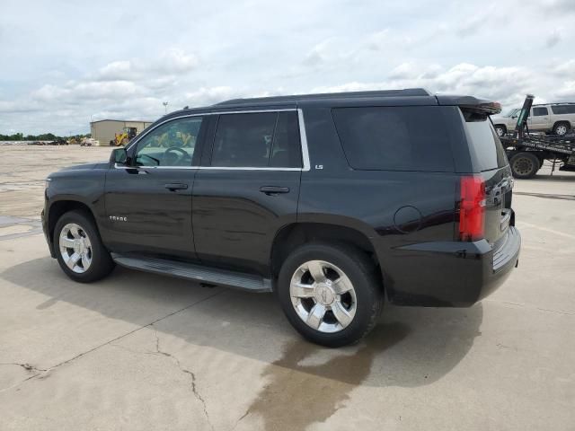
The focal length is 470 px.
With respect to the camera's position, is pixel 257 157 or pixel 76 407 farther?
pixel 257 157

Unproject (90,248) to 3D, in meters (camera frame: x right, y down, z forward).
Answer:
(-2.10, 0.35, 5.00)

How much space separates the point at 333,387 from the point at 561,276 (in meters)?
3.56

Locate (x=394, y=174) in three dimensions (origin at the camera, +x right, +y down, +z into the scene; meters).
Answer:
(0.73, -0.28, 3.21)

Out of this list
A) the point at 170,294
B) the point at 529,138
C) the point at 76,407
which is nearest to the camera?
the point at 76,407

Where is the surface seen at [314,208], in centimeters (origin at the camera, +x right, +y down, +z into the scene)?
(19, -5, 344)

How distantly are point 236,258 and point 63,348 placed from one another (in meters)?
1.48

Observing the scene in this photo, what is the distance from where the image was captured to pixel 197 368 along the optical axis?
10.7 feet

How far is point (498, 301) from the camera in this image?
178 inches

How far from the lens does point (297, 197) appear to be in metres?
3.52

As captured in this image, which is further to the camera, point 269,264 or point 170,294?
point 170,294

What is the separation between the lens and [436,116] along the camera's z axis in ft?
10.4

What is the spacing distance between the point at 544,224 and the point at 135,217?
688cm

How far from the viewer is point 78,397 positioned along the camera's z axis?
292 cm

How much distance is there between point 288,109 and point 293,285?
4.58 ft

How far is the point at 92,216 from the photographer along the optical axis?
5039mm

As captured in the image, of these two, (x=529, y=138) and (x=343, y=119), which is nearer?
(x=343, y=119)

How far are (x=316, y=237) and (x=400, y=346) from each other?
3.46 feet

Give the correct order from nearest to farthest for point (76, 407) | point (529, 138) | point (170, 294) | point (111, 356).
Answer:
point (76, 407)
point (111, 356)
point (170, 294)
point (529, 138)

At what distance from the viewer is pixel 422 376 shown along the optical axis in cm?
315

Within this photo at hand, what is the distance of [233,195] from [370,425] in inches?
80.0

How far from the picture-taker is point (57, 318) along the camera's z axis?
4.17 meters

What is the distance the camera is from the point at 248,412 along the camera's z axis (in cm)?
276
